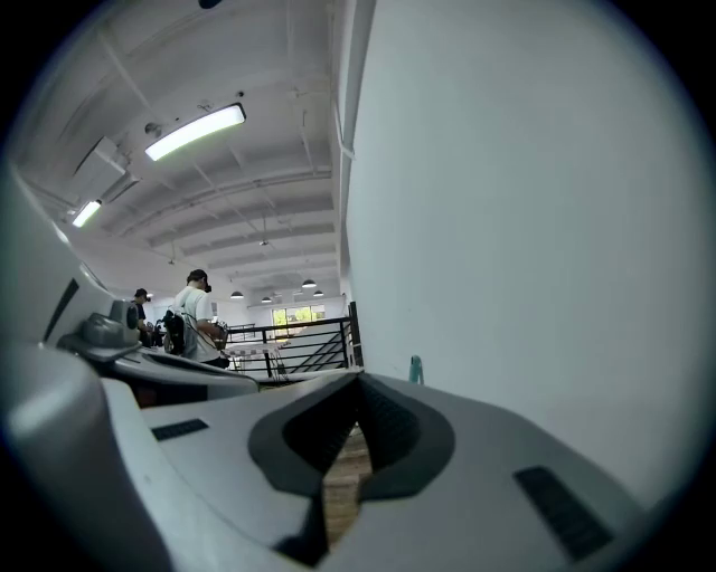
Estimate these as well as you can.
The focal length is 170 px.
distance from camera to pixel column 304, row 212 (m)? Return JSON.
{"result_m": 3.542}
Between pixel column 304, row 212 and pixel column 302, row 379, how far is it (m)? Return JSON.
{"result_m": 3.336}
Tell me how far into the scene pixel column 302, row 379 sits, measured from the camera. (in m) Return JSON.
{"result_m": 2.327}
Depth-wise, how much farther is pixel column 412, row 235 than pixel column 483, row 226 (m)? Return JSON.
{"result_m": 0.193}
Range to pixel column 421, row 346 (m)? Return JSON.
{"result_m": 0.350}
Which sits further from the lens, pixel column 270, row 355 or pixel column 444, row 225? Return JSON.
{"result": "pixel column 270, row 355"}
